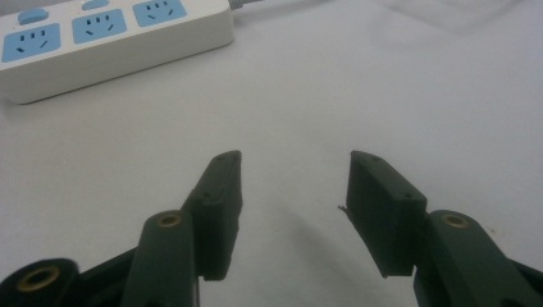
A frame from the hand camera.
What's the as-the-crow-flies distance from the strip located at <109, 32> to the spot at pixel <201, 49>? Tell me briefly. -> ~0.062 m
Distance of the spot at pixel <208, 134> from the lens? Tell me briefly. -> Roughly 0.177 m from the viewpoint.
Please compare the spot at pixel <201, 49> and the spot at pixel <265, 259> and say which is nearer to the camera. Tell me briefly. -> It's the spot at pixel <265, 259>.
